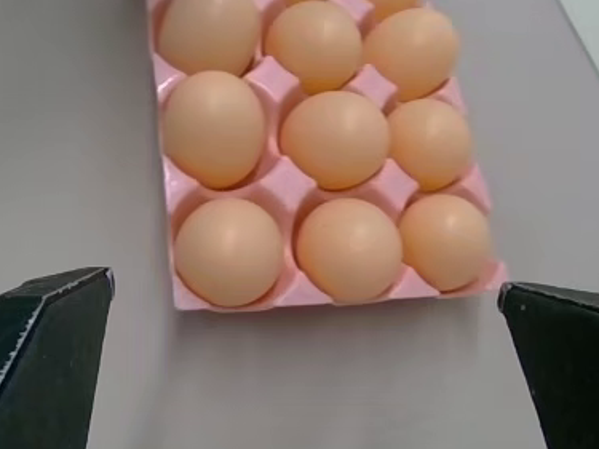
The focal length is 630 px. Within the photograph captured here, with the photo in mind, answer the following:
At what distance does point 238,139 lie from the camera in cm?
23.1

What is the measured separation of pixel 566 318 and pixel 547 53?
0.332 meters

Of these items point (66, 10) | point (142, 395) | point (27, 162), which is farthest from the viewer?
point (66, 10)

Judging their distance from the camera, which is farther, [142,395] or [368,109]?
[368,109]

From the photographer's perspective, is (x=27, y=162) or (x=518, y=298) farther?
(x=27, y=162)

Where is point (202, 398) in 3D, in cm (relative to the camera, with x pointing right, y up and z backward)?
(-3.6, -6.4, -22.8)

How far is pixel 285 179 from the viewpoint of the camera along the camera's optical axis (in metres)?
0.241

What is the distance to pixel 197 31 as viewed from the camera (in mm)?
248

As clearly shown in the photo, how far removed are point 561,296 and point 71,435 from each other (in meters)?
0.070

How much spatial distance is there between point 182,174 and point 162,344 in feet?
0.209

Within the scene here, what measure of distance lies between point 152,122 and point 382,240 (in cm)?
11.6

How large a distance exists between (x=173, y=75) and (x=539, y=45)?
236 millimetres

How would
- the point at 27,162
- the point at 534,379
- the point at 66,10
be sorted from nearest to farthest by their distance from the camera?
1. the point at 534,379
2. the point at 27,162
3. the point at 66,10

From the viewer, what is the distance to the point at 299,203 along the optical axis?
0.242 meters

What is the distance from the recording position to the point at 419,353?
0.264 meters

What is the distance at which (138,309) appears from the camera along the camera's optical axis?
236mm

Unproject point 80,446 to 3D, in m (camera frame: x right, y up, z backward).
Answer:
(-0.030, -0.030, -0.083)

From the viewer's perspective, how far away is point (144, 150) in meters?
0.267

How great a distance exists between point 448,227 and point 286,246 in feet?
0.208

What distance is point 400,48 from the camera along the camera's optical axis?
283mm

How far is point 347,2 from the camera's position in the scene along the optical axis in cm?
29.4

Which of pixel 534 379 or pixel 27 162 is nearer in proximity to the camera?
pixel 534 379

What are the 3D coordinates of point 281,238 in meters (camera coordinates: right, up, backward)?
(-0.007, -0.005, -0.236)
